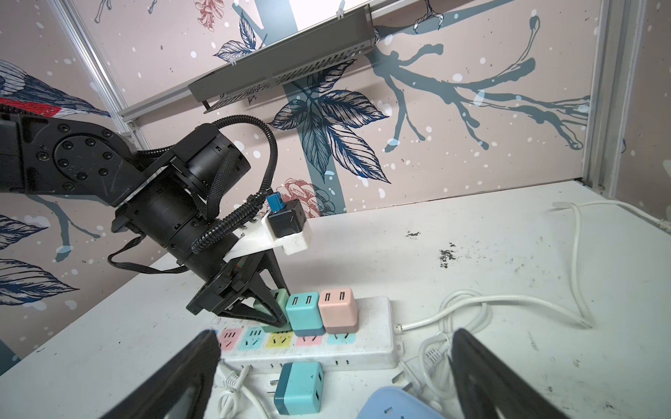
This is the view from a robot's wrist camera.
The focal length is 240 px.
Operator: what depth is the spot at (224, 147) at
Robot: 26.3 cm.
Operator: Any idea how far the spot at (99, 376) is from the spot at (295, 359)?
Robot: It's about 35.9 cm.
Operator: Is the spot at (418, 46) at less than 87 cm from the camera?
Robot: yep
